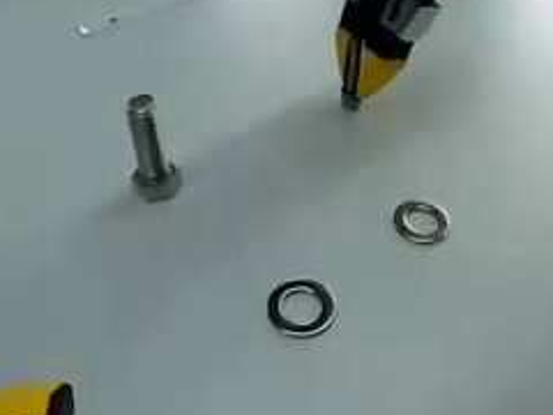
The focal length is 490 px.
<question>How far should the jaws open to grab the washer at [289, 289]? [cm]</question>
<answer>3.4 centimetres.</answer>
<question>Range to the washer at [289, 289]? [cm]</question>
<answer>25.3 centimetres.</answer>
